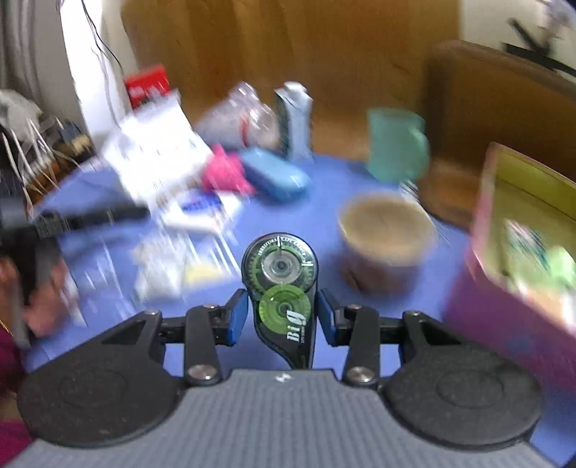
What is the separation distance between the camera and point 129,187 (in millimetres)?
303

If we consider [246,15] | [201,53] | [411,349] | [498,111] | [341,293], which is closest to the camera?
[411,349]

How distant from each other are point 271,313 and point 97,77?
0.935 m

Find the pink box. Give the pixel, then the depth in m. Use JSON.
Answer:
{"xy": [479, 288], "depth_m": 0.174}

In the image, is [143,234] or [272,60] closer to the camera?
[143,234]

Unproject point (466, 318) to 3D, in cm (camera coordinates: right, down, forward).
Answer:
(16.4, 8.0, 19.2)

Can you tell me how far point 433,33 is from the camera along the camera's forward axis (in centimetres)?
29.2

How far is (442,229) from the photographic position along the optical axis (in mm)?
287

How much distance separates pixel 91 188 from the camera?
46.6 cm

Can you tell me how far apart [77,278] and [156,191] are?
162 millimetres

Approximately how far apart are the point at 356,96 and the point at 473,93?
0.212 meters

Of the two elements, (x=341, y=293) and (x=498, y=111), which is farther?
(x=498, y=111)

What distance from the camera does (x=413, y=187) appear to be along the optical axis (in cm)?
36.8

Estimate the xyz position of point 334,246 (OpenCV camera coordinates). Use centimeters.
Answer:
(5.4, 1.8, 28.5)

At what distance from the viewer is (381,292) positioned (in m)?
0.231

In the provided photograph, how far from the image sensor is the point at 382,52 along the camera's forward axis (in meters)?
0.354

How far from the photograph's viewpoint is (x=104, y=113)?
0.689 m

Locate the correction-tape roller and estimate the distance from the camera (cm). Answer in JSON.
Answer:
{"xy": [279, 288], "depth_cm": 12.5}

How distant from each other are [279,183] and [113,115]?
0.761 metres
